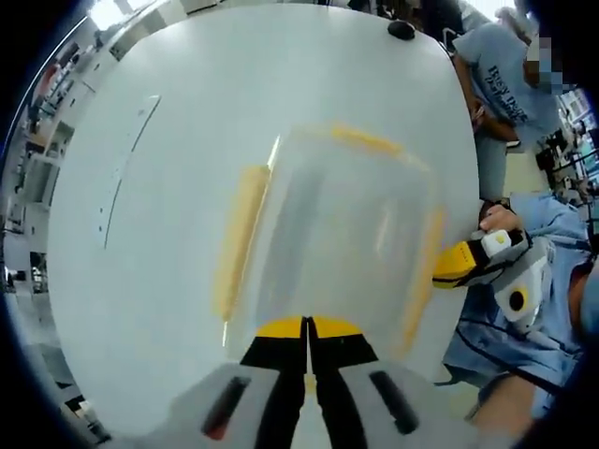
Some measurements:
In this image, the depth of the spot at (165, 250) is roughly 0.207 m.
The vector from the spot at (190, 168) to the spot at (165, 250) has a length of 0.111 m.
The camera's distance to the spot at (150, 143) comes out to 0.231 m.
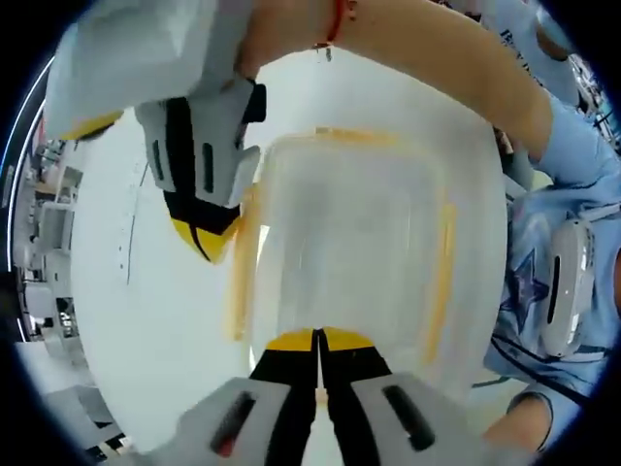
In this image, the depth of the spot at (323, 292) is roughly 0.200 m.
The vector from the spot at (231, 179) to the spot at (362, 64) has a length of 0.292 m.
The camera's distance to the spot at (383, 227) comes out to 0.199 m.
